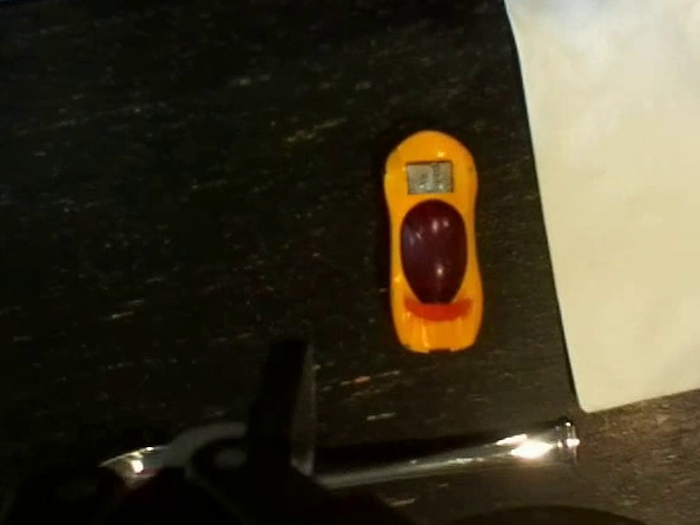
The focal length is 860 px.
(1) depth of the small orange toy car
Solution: Approximately 27.6cm.
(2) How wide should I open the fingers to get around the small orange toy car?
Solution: 2.7cm wide.
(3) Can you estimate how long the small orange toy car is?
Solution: Maybe 7.2cm.
